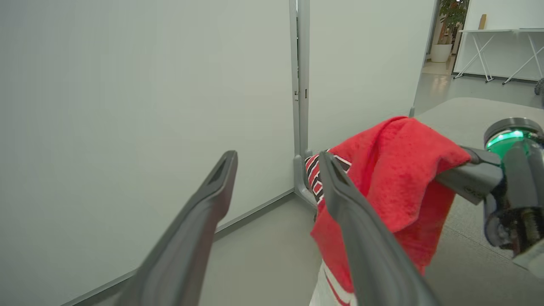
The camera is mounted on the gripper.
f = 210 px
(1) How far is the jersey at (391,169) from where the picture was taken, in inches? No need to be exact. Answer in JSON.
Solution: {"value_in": 6}
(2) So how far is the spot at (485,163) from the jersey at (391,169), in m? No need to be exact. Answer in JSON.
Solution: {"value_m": 0.07}
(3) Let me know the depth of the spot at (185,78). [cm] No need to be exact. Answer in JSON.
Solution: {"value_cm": 53}
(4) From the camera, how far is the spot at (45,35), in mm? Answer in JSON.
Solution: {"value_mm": 355}
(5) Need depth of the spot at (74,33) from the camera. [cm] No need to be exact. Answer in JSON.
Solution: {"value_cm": 38}
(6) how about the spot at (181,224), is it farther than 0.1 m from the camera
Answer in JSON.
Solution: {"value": false}
